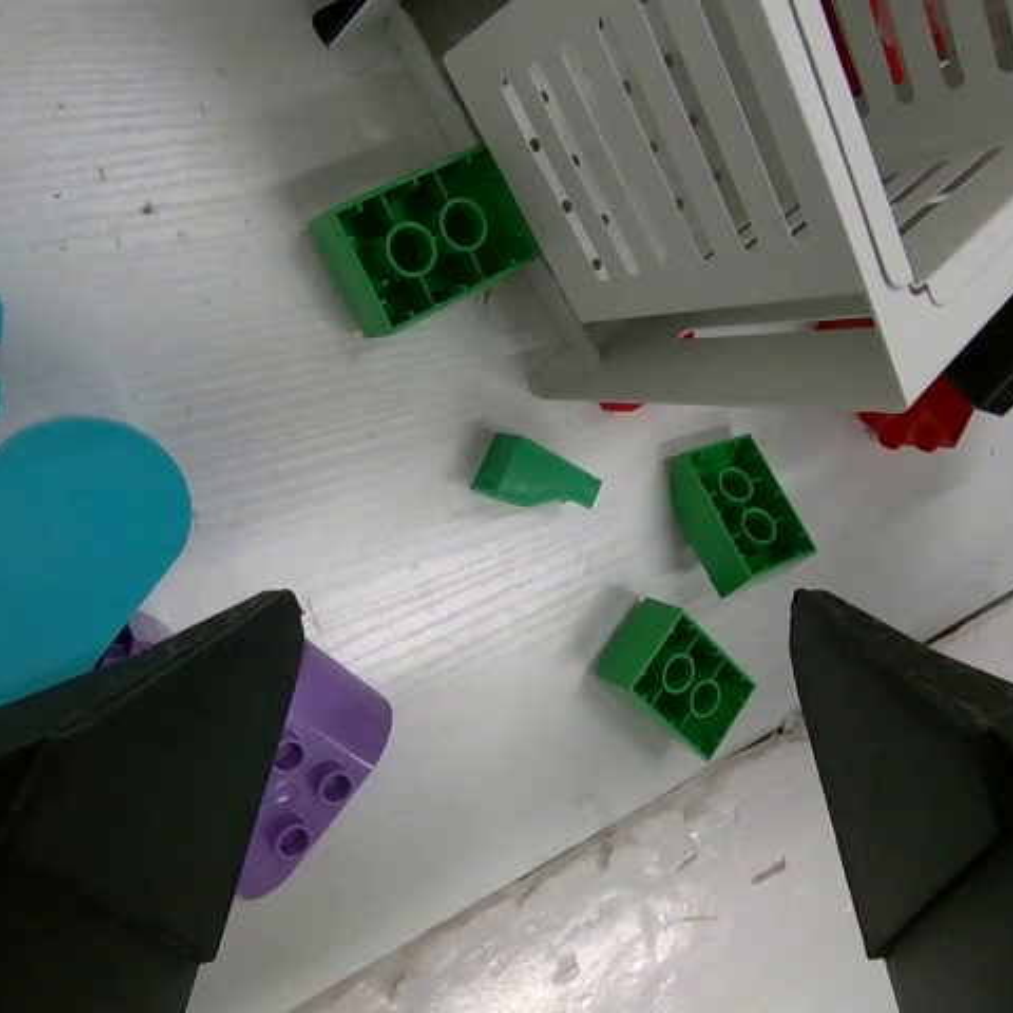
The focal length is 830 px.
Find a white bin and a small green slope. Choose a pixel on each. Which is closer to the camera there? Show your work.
White bin: pixel (735, 169), depth ≈ 15.2 cm
Small green slope: pixel (534, 471), depth ≈ 23.6 cm
Depths: 15.2 < 23.6
Answer: white bin
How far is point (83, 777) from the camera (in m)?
0.086
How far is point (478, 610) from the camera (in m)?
0.250
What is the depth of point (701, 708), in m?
0.280
